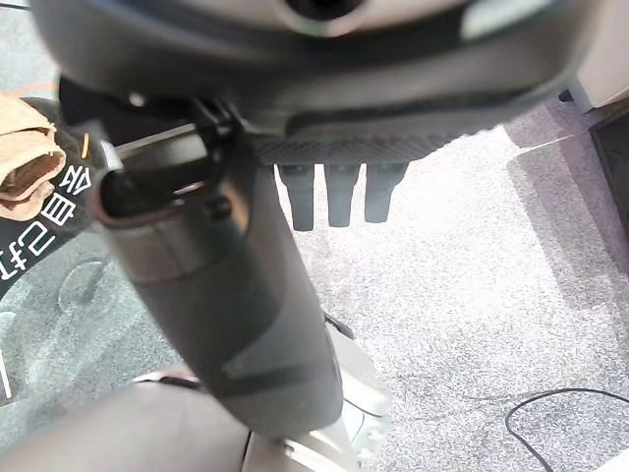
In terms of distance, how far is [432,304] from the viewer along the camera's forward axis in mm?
534

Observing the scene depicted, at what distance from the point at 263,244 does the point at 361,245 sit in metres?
0.500

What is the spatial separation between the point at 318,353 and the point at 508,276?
0.574 m

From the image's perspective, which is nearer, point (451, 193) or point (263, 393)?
point (263, 393)

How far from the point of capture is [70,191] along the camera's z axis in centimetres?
26.3

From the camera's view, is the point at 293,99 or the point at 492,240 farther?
the point at 492,240

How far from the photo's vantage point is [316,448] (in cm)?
12.5

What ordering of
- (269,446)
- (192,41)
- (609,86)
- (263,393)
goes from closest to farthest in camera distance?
(192,41)
(263,393)
(269,446)
(609,86)

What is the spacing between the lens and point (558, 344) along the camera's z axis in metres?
0.517

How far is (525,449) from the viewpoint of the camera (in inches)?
19.41

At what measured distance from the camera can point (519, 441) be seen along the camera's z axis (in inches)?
19.52

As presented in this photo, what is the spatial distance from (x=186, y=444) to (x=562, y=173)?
72.1 centimetres

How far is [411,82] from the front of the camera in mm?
47

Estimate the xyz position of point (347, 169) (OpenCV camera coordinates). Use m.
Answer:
(0.011, -0.025, 0.098)

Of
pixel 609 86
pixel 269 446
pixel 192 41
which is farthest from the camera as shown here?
pixel 609 86

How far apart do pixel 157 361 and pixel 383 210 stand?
1.855 feet

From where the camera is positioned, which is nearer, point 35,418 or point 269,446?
point 269,446

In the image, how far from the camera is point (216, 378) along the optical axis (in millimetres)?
73

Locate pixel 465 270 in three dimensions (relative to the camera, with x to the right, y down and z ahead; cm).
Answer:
(27.7, 4.6, 54.1)

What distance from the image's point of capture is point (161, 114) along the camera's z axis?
5.2 centimetres

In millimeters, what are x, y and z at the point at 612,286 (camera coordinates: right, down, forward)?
(538, 73, 529)

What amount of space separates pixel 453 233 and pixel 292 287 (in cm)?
54.9

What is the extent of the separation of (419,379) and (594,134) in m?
0.574
